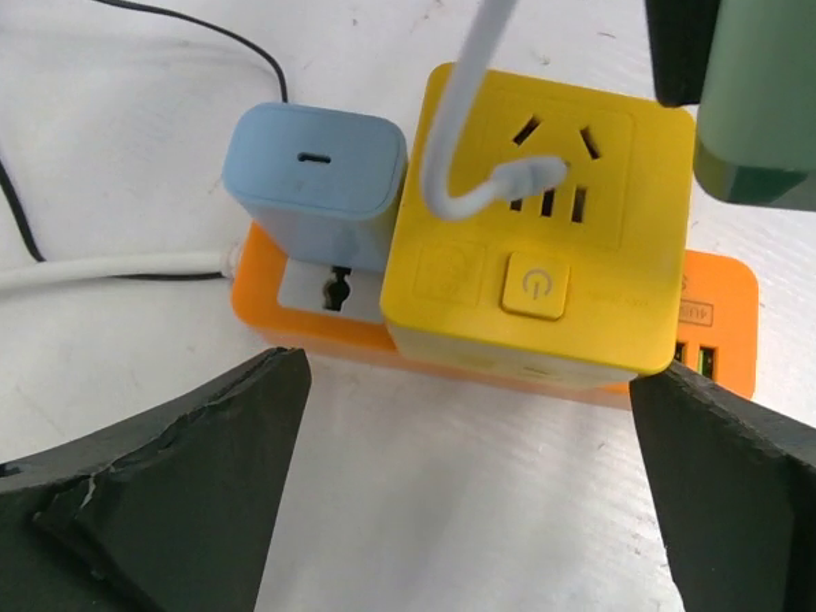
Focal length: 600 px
If the image were rotated 90 degrees counterclockwise, would the orange power strip near 720,314 be above or below the yellow socket cube near 540,229?
Answer:
above
Which of the two gets the smaller horizontal pixel coordinate, the blue charger near 318,181 or the orange power strip near 720,314?
Answer:
the blue charger
Should a gripper that must stay clear of the blue charger near 318,181 avoid moving right from the yellow socket cube near 540,229, as seen by the camera?
Answer:
no
Suppose the photo is turned upside down. Does the blue charger near 318,181 end up nearer the top than the orange power strip near 720,314?
Answer:
no
